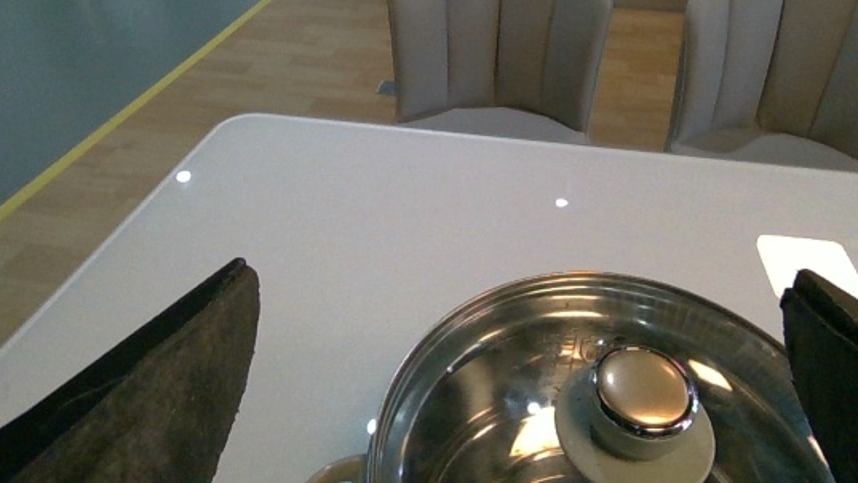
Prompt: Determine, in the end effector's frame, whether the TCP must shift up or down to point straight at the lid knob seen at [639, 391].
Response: Down

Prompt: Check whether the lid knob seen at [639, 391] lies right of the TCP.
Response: Yes

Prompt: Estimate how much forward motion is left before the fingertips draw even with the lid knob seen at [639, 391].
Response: ~0.101 metres

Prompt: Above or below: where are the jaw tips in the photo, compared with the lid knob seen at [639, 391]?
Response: Above

